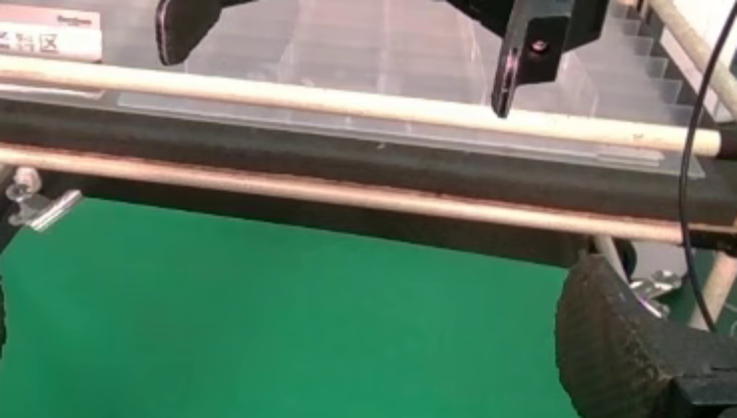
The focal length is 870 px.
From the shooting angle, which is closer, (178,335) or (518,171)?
(178,335)

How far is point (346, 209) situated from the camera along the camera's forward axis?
40.68 inches

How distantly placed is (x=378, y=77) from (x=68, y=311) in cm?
59.4

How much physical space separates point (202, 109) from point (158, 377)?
1.543 feet

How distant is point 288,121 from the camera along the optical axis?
1.024m

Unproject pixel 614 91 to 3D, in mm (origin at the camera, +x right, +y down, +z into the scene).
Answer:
(310, -151, 1185)

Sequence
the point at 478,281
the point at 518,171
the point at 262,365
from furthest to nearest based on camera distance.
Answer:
the point at 518,171 > the point at 478,281 > the point at 262,365

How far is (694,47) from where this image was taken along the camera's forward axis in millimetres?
1201

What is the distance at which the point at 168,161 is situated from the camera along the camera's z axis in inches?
38.80

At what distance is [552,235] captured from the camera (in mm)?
1079

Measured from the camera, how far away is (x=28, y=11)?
0.999 meters

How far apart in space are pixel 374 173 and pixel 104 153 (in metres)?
0.312

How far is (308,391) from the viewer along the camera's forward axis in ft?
2.044

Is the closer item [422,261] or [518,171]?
[422,261]

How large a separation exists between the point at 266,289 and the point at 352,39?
0.602 m

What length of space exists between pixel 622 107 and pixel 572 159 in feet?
0.513

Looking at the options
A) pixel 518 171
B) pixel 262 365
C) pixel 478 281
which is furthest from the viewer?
pixel 518 171

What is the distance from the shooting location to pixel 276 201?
3.336 ft

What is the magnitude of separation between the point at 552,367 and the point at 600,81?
620 mm

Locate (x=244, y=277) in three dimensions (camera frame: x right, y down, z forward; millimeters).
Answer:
(-105, 57, 720)

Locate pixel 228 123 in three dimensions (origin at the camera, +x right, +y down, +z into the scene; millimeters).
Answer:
(-164, -100, 1002)

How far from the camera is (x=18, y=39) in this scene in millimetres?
995
